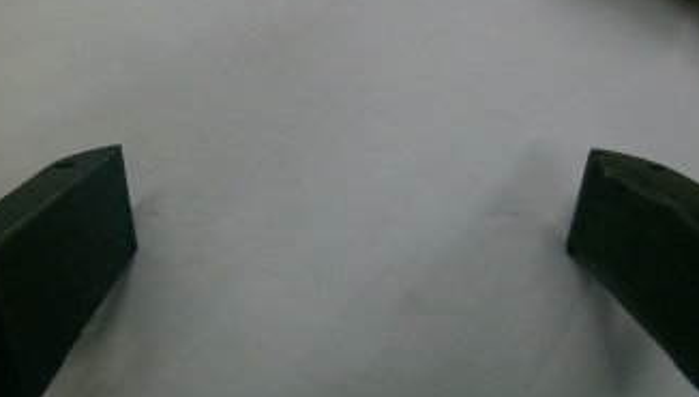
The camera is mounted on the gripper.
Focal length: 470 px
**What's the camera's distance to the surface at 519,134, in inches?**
4.4 in.

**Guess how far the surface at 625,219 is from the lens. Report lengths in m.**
0.078 m.

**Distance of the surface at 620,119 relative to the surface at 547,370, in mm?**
64 mm.

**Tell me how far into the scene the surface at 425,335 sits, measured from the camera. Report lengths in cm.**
9.3 cm.

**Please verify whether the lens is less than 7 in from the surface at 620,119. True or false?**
True.

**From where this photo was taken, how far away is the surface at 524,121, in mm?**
114 mm.

